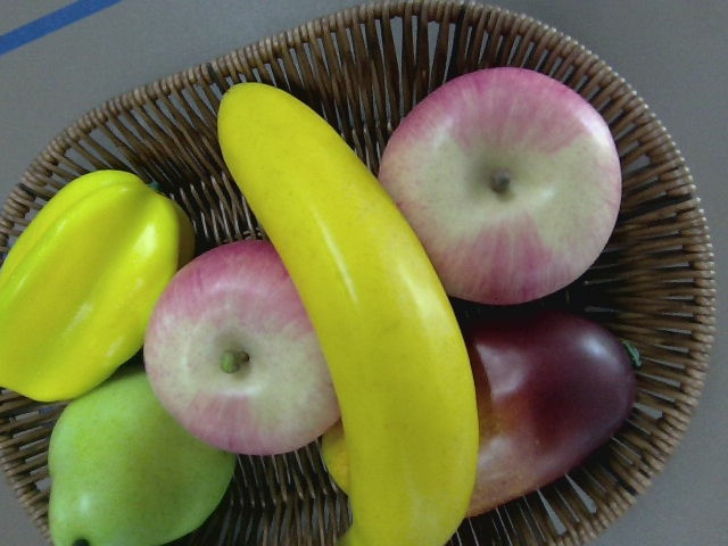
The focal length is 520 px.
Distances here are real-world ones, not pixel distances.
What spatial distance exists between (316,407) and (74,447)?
0.099 meters

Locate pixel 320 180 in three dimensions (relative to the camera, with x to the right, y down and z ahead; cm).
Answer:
(-1.4, -2.8, 16.4)

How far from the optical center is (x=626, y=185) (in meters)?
0.210

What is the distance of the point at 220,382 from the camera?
183mm

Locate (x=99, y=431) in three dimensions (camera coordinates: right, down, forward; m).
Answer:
(-0.102, 0.062, 0.201)

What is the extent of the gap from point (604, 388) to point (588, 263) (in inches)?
1.81

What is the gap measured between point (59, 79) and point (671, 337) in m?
0.319

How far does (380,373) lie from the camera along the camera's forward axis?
148mm

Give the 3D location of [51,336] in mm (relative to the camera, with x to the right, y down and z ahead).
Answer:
(-122, 25, 205)

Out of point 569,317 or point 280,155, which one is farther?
point 569,317

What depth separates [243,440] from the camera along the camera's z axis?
186 millimetres

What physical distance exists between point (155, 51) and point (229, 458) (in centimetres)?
20.6

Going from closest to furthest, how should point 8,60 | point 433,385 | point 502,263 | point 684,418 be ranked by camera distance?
1. point 433,385
2. point 502,263
3. point 684,418
4. point 8,60

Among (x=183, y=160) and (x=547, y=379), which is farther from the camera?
(x=183, y=160)

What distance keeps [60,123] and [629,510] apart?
13.49 inches

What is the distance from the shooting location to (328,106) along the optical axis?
235 mm

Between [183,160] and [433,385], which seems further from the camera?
[183,160]

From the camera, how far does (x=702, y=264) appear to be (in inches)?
7.48

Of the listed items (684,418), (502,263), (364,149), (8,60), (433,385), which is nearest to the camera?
(433,385)

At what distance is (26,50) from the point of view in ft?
0.931

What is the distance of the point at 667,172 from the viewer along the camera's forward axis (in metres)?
0.195

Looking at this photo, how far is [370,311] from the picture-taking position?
0.149 meters

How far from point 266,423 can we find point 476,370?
75 mm
